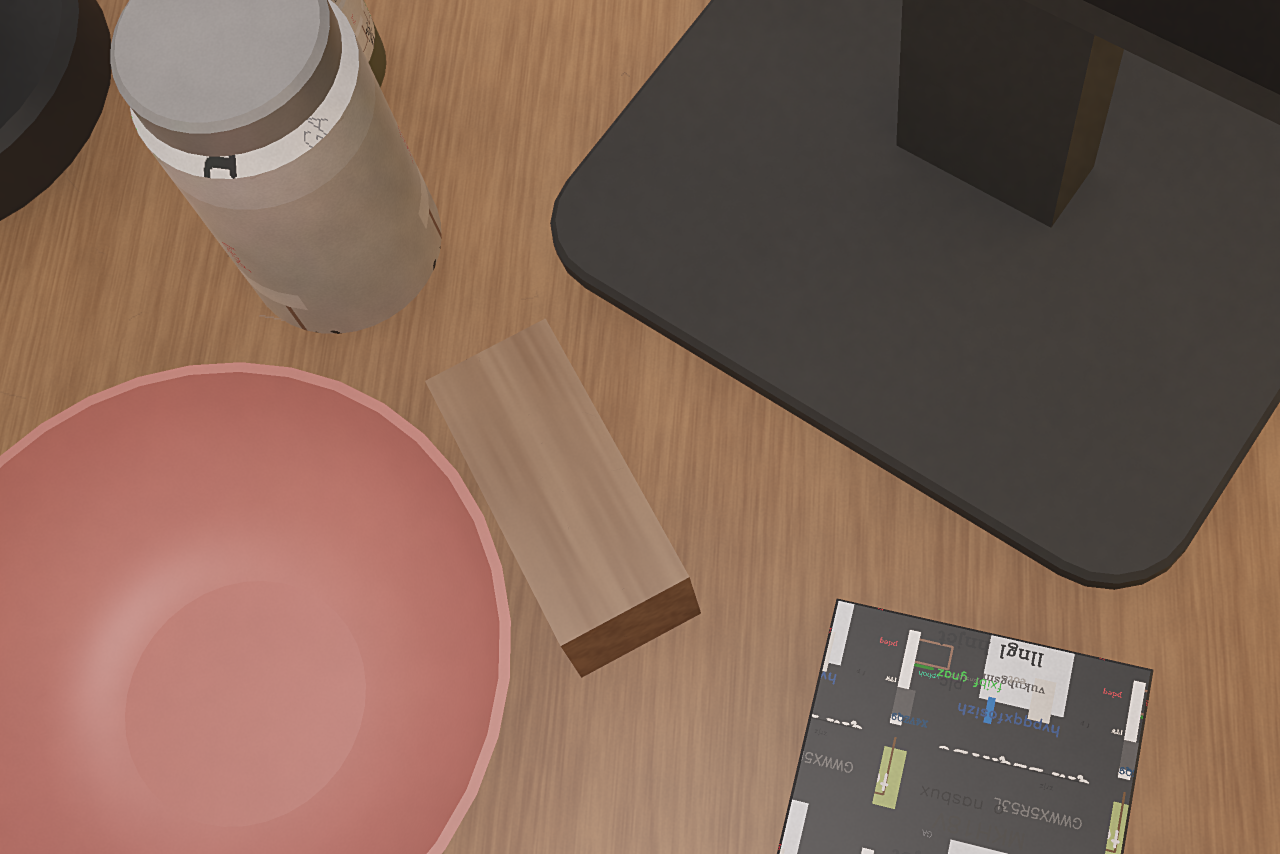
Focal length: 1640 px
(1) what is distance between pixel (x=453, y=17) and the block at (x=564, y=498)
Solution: 7.9 inches.
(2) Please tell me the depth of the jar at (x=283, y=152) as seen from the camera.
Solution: 16.9 inches.
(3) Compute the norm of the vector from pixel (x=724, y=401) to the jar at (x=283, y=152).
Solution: 6.0 inches.
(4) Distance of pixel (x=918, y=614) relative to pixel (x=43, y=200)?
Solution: 12.7 inches.
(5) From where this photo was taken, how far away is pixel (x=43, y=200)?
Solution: 22.0 inches.
